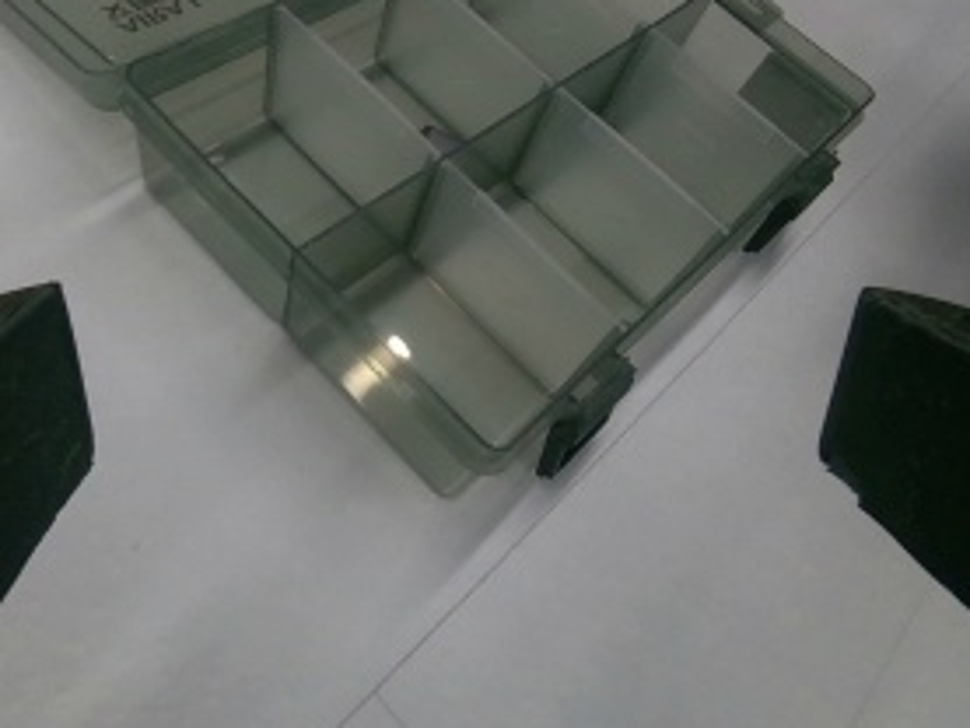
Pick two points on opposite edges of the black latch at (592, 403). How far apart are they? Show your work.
True size ≈ 3.6 cm
Endpoints: (543, 474), (623, 359)
Size in pixels = sqrt((623 - 543)^2 + (474 - 359)^2) = 140 px
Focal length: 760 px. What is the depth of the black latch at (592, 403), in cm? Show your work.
Depth = focal length * true size / size in pixels = 760 * 3.6 / 140 = 19.5 cm
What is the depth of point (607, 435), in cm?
21.6
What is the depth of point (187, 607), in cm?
17.0
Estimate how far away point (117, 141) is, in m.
0.22
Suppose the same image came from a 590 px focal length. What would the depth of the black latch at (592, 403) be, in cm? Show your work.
Depth = focal length * true size / size in pixels = 590 * 3.6 / 140 = 15.2 cm
